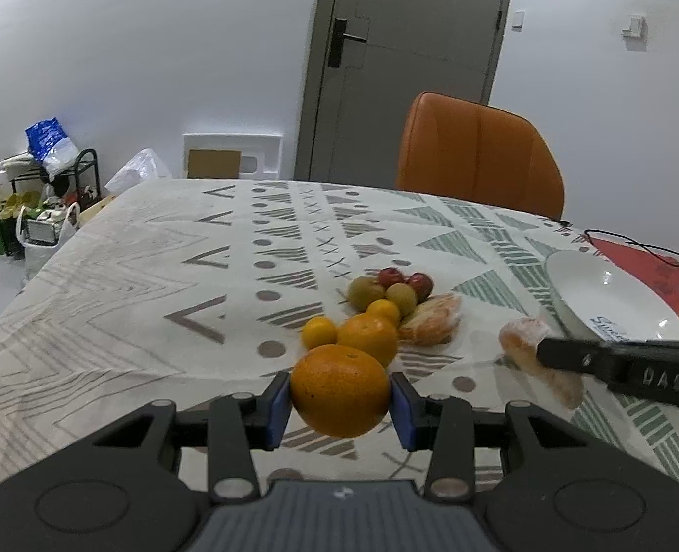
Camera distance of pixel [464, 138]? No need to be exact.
Roughly 77 centimeters.
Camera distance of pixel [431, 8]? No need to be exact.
Roughly 134 centimeters.
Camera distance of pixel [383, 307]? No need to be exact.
Roughly 26 centimeters.
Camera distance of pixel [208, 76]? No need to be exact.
Roughly 140 centimeters.
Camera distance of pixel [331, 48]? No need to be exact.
Roughly 141 centimeters.
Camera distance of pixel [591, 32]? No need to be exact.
Roughly 87 centimeters.
